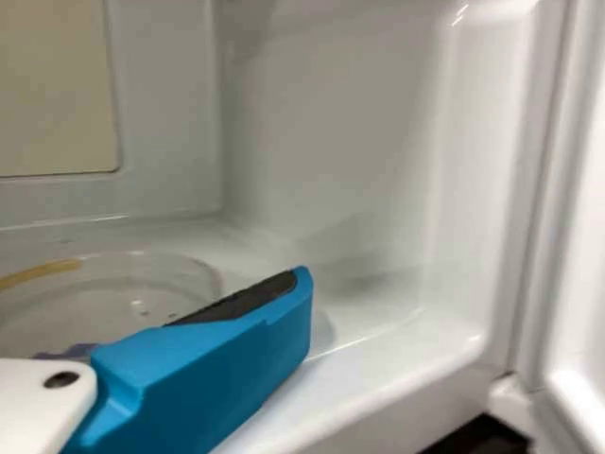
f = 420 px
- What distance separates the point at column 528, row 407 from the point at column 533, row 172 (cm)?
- 7.5 cm
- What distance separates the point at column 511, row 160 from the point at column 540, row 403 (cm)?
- 7.5 cm
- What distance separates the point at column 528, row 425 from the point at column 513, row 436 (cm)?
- 1.0 cm
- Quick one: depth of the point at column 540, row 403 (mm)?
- 132 mm
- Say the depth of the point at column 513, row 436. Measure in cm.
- 14.5 cm
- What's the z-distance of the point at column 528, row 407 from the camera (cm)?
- 13.8 cm
